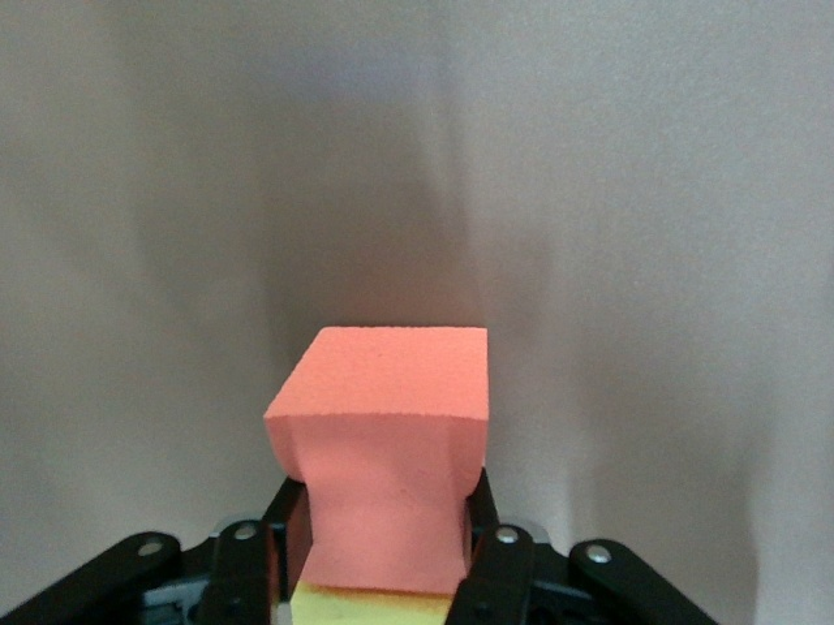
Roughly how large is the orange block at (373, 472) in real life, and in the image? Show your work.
True span ~ 7.9 cm
Edge pixels: (370, 587), (379, 329)
Apparent span = sqrt((379 - 370)**2 + (587 - 329)**2) = 258 px
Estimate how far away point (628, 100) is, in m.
0.148
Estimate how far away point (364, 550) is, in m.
0.142
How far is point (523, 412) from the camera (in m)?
0.187
